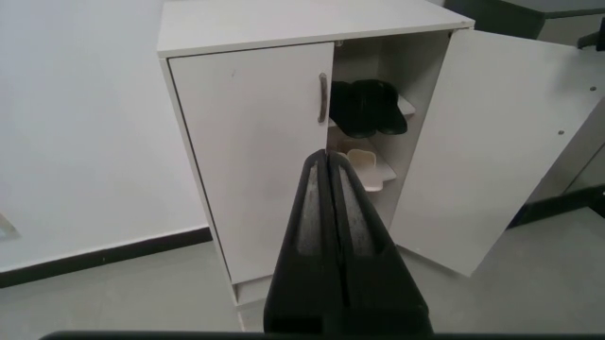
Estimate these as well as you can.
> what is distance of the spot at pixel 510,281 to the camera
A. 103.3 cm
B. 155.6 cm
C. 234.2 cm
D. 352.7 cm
A. 103.3 cm
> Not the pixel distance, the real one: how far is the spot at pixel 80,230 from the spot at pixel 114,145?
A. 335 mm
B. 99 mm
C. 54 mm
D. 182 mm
A. 335 mm
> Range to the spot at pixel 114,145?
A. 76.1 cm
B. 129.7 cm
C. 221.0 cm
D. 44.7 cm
A. 76.1 cm
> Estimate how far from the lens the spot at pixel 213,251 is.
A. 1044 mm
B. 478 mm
A. 1044 mm
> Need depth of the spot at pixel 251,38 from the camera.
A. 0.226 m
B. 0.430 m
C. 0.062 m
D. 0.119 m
B. 0.430 m
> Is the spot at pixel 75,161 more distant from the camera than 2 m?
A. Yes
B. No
B. No
